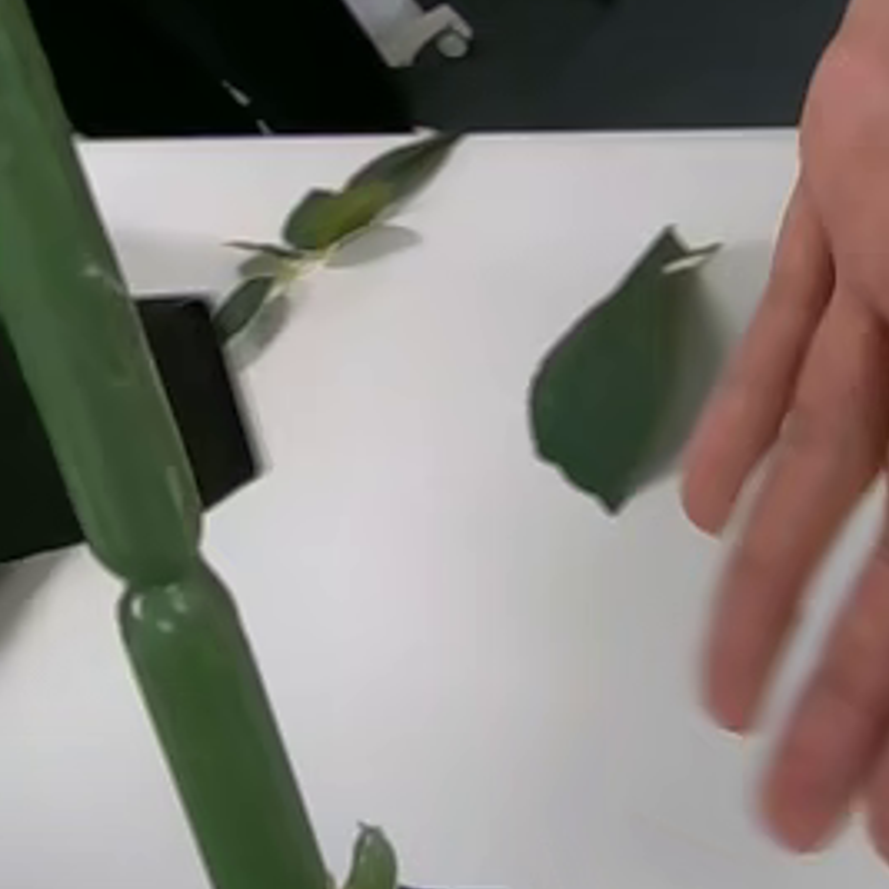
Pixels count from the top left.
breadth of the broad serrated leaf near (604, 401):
0.045 metres
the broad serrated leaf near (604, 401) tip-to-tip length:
0.082 metres
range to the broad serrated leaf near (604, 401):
0.444 metres
